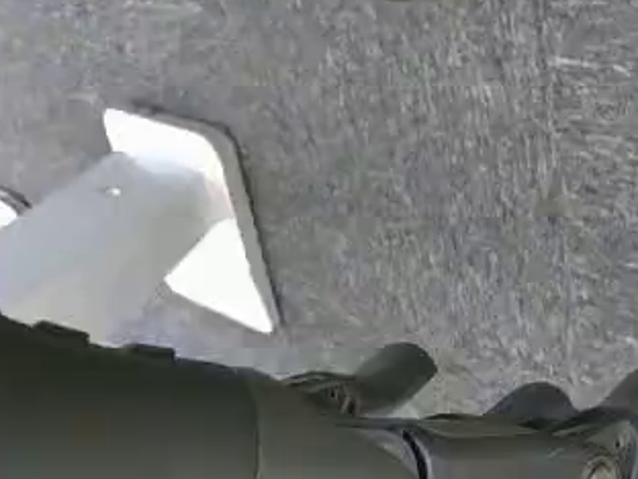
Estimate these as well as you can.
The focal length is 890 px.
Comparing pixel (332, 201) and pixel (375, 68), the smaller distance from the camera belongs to pixel (375, 68).
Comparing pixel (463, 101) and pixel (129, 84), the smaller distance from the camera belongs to pixel (463, 101).
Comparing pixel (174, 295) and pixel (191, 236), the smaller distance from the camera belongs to pixel (191, 236).
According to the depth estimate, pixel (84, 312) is 1.12m from the camera.
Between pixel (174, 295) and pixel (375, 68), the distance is 0.69m.
